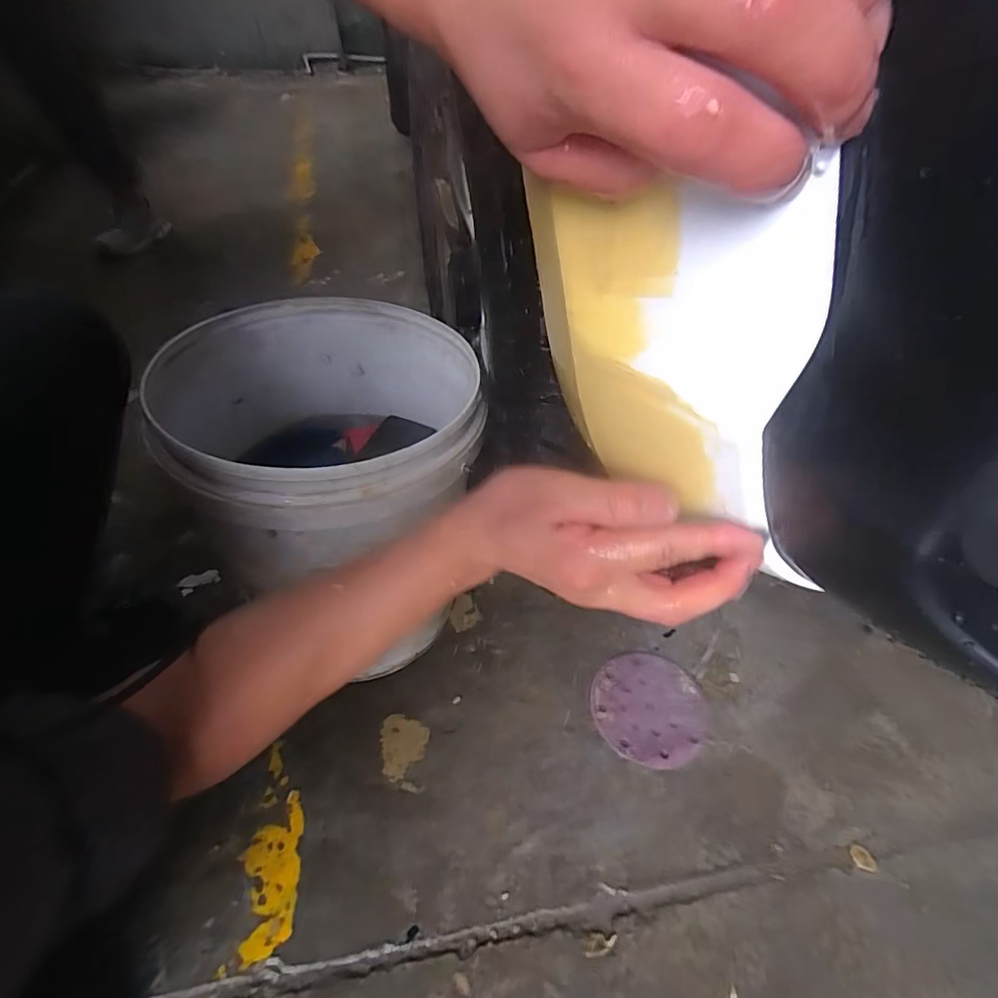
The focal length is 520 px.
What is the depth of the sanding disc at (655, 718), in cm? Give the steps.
Endpoints: (650, 652), (650, 769)
True size ≈ 14.9 cm
Size in pixels = 769 - 652 = 117 px
Depth = focal length * true size / size in pixels = 520 * 14.9 / 117 = 66.2 cm
